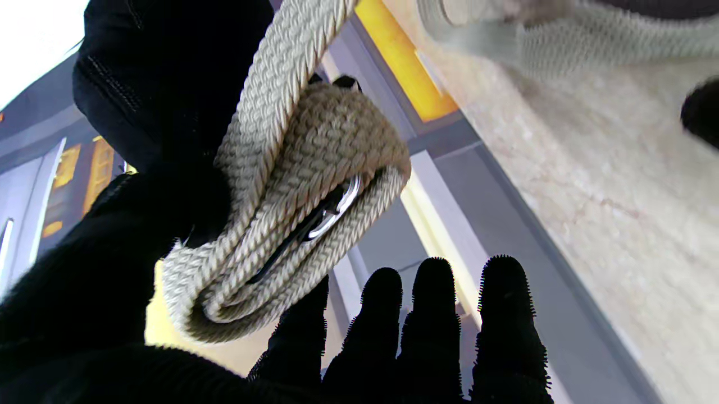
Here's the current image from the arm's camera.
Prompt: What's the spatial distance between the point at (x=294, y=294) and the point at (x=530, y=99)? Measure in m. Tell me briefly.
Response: Just about 0.301 m.

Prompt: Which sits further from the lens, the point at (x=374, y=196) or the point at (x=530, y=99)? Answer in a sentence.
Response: The point at (x=530, y=99) lies farther out.

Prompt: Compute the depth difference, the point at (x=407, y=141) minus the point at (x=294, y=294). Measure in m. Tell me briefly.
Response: Around 0.374 m deeper.

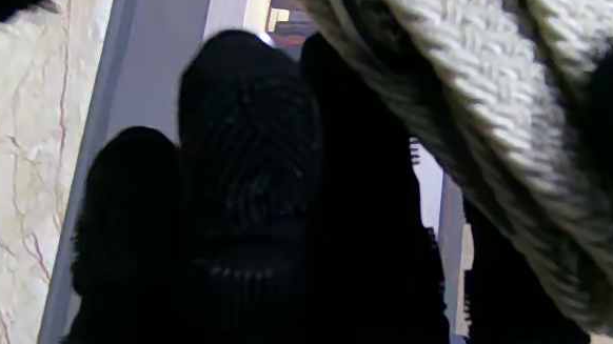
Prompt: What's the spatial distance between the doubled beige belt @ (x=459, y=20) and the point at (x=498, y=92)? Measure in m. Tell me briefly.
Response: Just about 0.012 m.

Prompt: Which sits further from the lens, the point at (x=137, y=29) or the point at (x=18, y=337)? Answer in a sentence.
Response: The point at (x=137, y=29) lies farther out.

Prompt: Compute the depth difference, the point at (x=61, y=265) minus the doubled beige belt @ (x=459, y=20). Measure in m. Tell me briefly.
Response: Around 0.379 m deeper.

